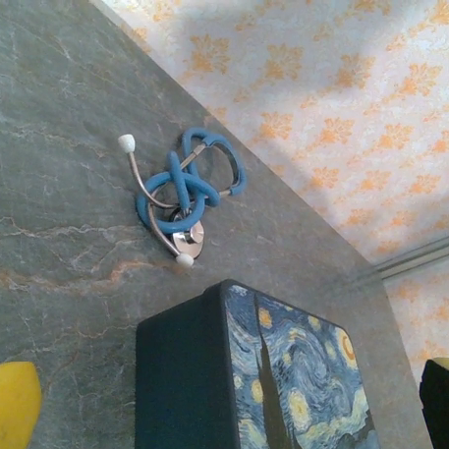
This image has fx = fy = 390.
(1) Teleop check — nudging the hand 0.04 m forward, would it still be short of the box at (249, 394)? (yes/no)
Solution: Yes
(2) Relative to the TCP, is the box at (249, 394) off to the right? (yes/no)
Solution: Yes
